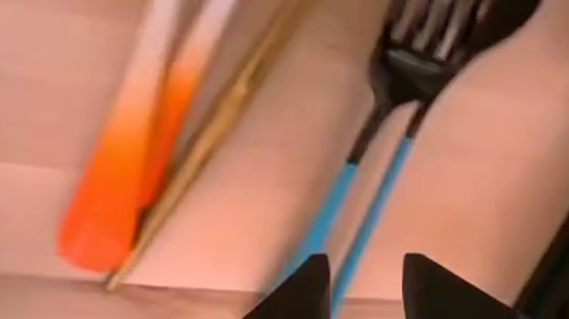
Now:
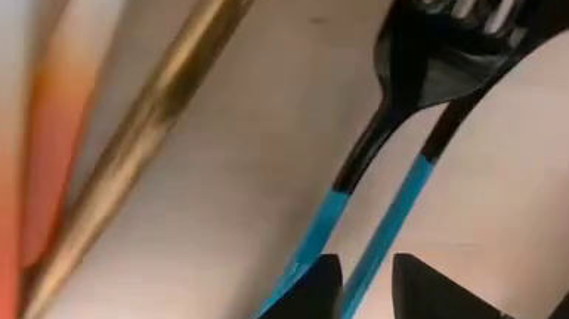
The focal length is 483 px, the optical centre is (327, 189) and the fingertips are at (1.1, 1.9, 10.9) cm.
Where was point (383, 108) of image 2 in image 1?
[375, 106]
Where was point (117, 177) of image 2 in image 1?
[203, 150]
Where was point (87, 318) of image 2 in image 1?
[176, 253]
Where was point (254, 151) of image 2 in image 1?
[292, 133]
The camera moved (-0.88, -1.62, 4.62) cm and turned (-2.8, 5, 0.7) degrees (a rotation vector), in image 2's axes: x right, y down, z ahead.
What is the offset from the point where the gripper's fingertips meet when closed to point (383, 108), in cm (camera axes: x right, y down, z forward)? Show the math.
Match in image 1: (375, 106)
Lens distortion: small
Without the rotation = (375, 106) rotated by (2.8, -5, -0.7) degrees = (332, 82)
Parallax in x = 332 - 383 = -51 px
Pixels from centre = 332 - 327 = 5 px
Depth = (focal length * move right - pixels from centre * move ahead) / parallax = (483 * (-0.88) - 5 * 4.62) / (-51) = (-425.04 - 23.1) / (-51) = -448.14 / (-51) = 8.8 cm
Right of the camera = (x - centre x) * depth / focal length = (383 - 327) * 8.8 / 483 = 1.0 cm
Down from the camera = (y - centre y) * depth / focal length = (108 - 189) * 8.8 / 483 = -1.5 cm
From the fingertips = (right, down, depth) - fingertips = (1.0, -1.5, 8.8) - (1.1, 1.9, 10.9) = (-0.1, -3.4, -2.1) cm
Is that point where the fingertips would close? no
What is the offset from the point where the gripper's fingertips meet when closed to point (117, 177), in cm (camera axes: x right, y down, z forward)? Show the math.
Match in image 1: (203, 150)
Lens distortion: small
Without the rotation = (203, 150) rotated by (2.8, -5, -0.7) degrees = (156, 127)
Parallax in y = 127 - 177 = -50 px
Pixels from centre = 127 - 189 = -62 px
Depth = (focal length * move down - pixels from centre * move ahead) / parallax = (483 * (-1.62) - (-62) * 4.62) / (-50) = (-782.46 - (-286.44)) / (-50) = -496.02 / (-50) = 9.9 cm
Right of the camera = (x - centre x) * depth / focal length = (117 - 327) * 9.9 / 483 = -4.3 cm
Down from the camera = (y - centre y) * depth / focal length = (177 - 189) * 9.9 / 483 = -0.2 cm
From the fingertips = (right, down, depth) - fingertips = (-4.3, -0.2, 9.9) - (1.1, 1.9, 10.9) = (-5.4, -2.1, -1.0) cm
Is that point where the fingertips would close? no
